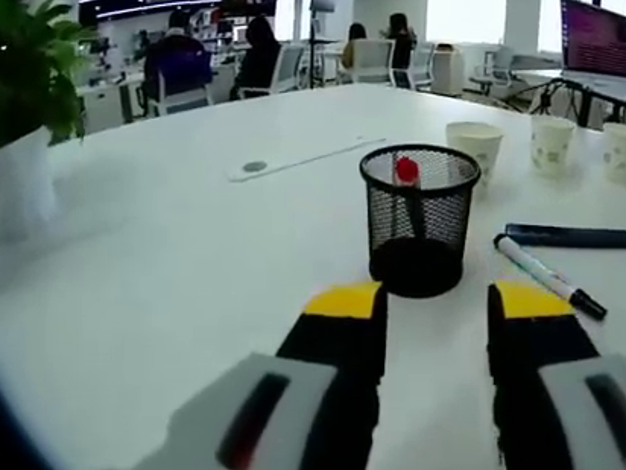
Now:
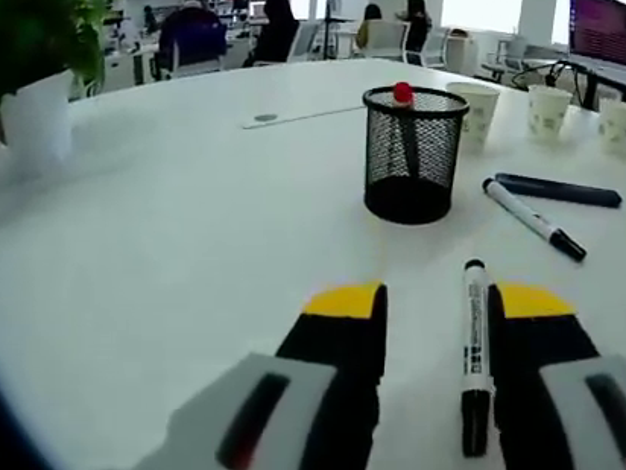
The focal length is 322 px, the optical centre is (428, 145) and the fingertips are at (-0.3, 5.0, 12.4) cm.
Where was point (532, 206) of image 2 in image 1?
[547, 262]
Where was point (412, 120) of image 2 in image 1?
[419, 198]
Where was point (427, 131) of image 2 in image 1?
[437, 207]
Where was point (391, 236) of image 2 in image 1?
[400, 306]
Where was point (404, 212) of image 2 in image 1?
[414, 284]
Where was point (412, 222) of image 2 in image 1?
[422, 296]
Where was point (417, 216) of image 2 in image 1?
[427, 290]
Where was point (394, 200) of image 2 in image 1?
[400, 267]
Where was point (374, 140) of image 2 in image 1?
[375, 207]
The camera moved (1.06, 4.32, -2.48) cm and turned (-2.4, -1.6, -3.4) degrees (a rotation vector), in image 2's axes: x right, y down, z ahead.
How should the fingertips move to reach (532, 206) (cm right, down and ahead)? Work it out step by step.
Match in image 1: (547, 262)
Lens distortion: too large to triangulate
Depth: about 30.9 cm
Right of the camera: about 10.5 cm
Down from the camera: about 6.1 cm
From the fingertips = (right, down, depth) - fingertips = (10.5, 6.1, 30.9) - (-0.3, 5.0, 12.4) = (10.8, 1.1, 18.5) cm
Between the fingers? no
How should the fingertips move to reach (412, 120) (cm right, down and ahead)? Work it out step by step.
Match in image 1: (419, 198)
Lens distortion: small
With the camera's turn undone = (419, 198) rotated by (2.4, 1.6, 3.4) degrees = (425, 184)
Disparity in y = 184 - 120 = 64 px
Pixels from centre = 184 - 145 = 39 px
Depth = (focal length * move down - pixels from centre * move ahead) / disparity = (322 * 4.32 - 39 * (-2.48)) / 64 = (1391.04 - (-96.72)) / 64 = 1487.76 / 64 = 23.2 cm
Right of the camera = (x - centre x) * depth / focal length = (412 - 428) * 23.2 / 322 = -1.2 cm
Down from the camera = (y - centre y) * depth / focal length = (120 - 145) * 23.2 / 322 = -1.8 cm
From the fingertips = (right, down, depth) - fingertips = (-1.2, -1.8, 23.2) - (-0.3, 5.0, 12.4) = (-0.9, -6.8, 10.8) cm
Between the fingers? no
